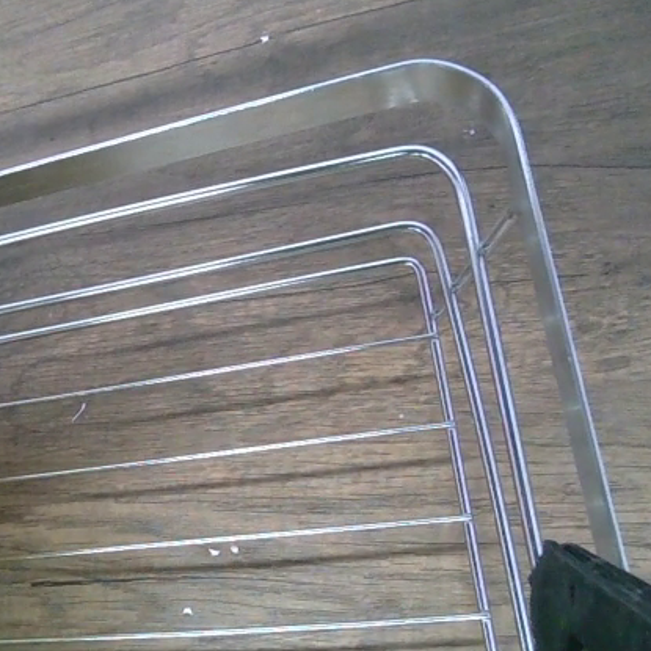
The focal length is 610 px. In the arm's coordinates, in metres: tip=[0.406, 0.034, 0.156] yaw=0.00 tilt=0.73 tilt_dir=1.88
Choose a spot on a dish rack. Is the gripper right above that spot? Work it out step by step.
Dish rack: pixel (232, 477)
Where the gripper would land: (343, 542)
Error right in the image ~ -0.042 m
Error up in the image ~ 0.024 m
Image right, in the arm's axes = (cos(yaw), sin(yaw)) = (cos(0.00), sin(0.00)) = (1.000, 0.000)
Image up, in the arm's axes = (-sin(yaw), cos(yaw)) = (0.000, 1.000)
Move = error right * image right + error up * image up = -0.042 * (1.000, 0.000) + 0.024 * (0.000, 1.000) = (-0.042, 0.024) m
Goal = tip + move = (0.406, 0.034) + (-0.042, 0.024) = (0.364, 0.058) m
Length of the move = sqrt((-0.042)**2 + 0.024**2) = 0.048 m
Lined up (within 0.02 m)? 0.048 >= 0.02, so no
